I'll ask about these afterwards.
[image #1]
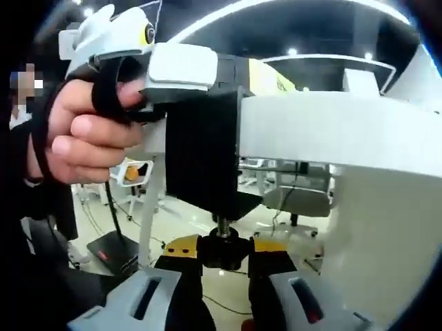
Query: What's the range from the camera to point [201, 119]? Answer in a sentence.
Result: The camera sees point [201, 119] at a depth of 6.4cm.
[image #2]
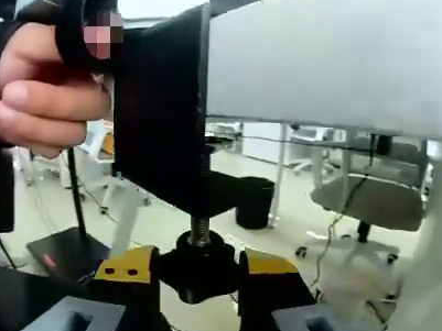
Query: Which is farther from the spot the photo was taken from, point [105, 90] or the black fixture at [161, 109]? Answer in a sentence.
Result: Of point [105, 90] and the black fixture at [161, 109], the more distant from the viewpoint is point [105, 90].
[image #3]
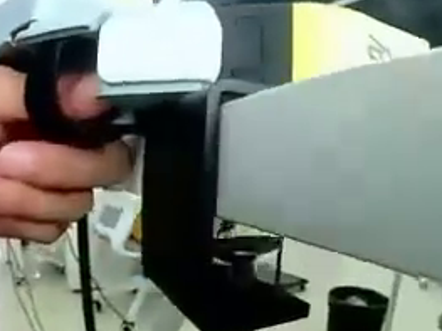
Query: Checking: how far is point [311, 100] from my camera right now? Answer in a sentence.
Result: Relative to the camera, point [311, 100] sits at a depth of 4.9cm.
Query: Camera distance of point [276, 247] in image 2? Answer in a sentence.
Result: The picture puts point [276, 247] in image 2 at a depth of 123.6cm.
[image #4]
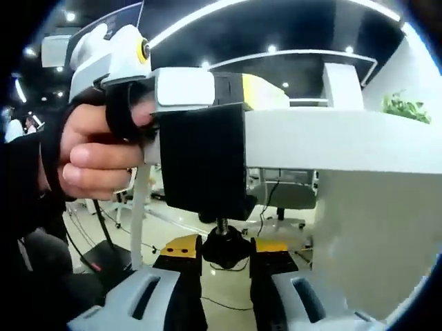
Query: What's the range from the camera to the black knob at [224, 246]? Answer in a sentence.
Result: From the look of it, the black knob at [224, 246] is 9.2cm from the camera.
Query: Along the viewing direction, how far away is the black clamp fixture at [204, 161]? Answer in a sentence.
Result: Looking through the camera, the black clamp fixture at [204, 161] is about 6.7cm away.
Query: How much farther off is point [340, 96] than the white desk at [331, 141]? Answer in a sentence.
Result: The difference in camera distance, point [340, 96] minus the white desk at [331, 141], is 188.7cm.
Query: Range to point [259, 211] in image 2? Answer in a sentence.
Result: Point [259, 211] in image 2 appears at a camera distance of 145.4cm.
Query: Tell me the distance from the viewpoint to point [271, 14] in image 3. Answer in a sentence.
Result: The estimated depth of point [271, 14] in image 3 from the camera is 9.3cm.
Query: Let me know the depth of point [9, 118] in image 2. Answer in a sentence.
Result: Along the camera's viewing axis, point [9, 118] in image 2 is 7.7cm out.
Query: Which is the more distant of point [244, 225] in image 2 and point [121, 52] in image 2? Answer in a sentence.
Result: Of the pair point [244, 225] in image 2 and point [121, 52] in image 2, the one farther out is point [244, 225] in image 2.
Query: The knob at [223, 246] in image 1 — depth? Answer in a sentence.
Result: Relative to the camera, the knob at [223, 246] in image 1 sits at a depth of 8.9cm.
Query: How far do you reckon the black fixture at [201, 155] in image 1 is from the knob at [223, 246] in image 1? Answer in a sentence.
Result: Taking depth into account, the black fixture at [201, 155] in image 1 and the knob at [223, 246] in image 1 are 6.5cm apart.
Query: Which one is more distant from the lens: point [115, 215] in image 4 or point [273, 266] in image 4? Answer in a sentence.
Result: Between point [115, 215] in image 4 and point [273, 266] in image 4, the one lying at greater depth is point [115, 215] in image 4.
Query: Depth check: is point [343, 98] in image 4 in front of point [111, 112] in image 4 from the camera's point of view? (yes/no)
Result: No
